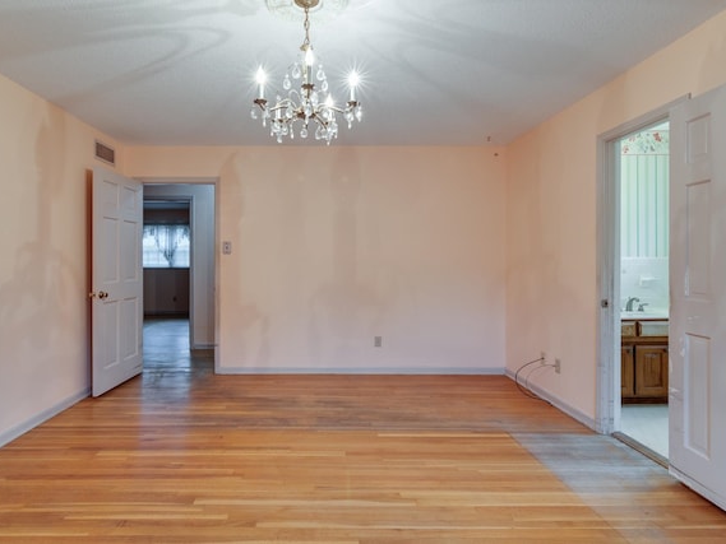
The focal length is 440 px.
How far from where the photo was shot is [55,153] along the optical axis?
344 centimetres

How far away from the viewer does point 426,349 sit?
4761 mm

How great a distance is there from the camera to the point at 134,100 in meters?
3.29

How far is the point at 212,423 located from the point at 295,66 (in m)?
2.53

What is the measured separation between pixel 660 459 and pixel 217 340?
13.0ft

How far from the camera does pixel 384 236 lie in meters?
4.73

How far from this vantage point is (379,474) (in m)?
2.48

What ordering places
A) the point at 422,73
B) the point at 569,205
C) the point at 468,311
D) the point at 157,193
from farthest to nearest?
the point at 157,193 → the point at 468,311 → the point at 569,205 → the point at 422,73

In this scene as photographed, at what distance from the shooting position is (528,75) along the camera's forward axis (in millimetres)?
2924

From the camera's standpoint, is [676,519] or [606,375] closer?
[676,519]

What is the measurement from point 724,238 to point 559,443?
1.60 metres

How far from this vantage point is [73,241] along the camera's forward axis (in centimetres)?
371

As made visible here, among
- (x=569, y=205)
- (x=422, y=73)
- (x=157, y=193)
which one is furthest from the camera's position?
(x=157, y=193)

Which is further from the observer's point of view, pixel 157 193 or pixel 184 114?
pixel 157 193

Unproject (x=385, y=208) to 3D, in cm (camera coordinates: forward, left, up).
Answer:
(472, -25, 69)

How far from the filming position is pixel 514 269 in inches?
179

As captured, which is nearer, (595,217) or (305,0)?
(305,0)

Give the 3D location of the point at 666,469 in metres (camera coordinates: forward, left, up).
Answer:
(2.58, -1.78, -1.16)

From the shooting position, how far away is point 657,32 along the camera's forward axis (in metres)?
2.37

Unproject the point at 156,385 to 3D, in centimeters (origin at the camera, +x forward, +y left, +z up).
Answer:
(427, 203, -111)

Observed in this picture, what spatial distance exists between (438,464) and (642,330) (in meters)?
2.30

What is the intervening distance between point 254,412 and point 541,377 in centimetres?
254

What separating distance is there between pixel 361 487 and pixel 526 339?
8.42 ft
